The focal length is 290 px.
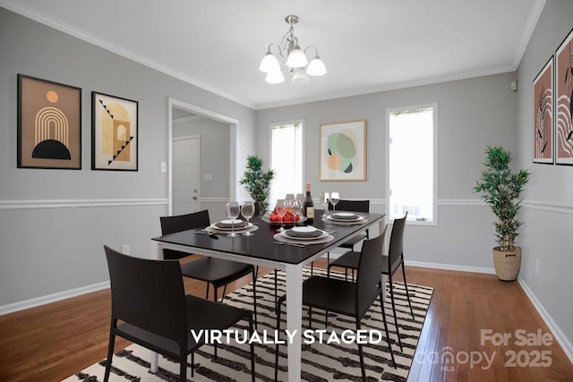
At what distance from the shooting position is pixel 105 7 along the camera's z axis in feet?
7.92

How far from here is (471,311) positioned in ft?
8.11

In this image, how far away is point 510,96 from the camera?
3.55 meters

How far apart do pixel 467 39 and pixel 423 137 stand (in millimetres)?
1362

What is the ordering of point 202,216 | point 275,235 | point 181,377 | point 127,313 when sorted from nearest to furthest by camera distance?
point 181,377
point 127,313
point 275,235
point 202,216

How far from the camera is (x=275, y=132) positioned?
5.20 m

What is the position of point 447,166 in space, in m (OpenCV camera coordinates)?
(2.14, -0.32, 3.88)

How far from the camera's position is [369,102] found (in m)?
4.38

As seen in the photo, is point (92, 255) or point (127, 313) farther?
point (92, 255)

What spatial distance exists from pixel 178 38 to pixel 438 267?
414 cm

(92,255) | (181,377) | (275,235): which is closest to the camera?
(181,377)

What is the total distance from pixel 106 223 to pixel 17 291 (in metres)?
0.88

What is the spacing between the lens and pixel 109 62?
3.06 metres

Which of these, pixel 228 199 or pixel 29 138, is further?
pixel 228 199

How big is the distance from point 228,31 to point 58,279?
2.82 meters

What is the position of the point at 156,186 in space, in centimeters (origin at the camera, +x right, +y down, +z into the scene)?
(-159, -5, 356)

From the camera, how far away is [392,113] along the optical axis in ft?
13.9

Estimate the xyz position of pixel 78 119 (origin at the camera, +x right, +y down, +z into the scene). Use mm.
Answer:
(-2004, -689, 2805)

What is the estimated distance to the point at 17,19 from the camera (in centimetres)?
242

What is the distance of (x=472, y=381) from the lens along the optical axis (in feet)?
5.19

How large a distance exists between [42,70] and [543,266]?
4.63m

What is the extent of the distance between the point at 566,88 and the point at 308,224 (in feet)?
6.03

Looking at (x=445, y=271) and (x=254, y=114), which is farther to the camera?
(x=254, y=114)
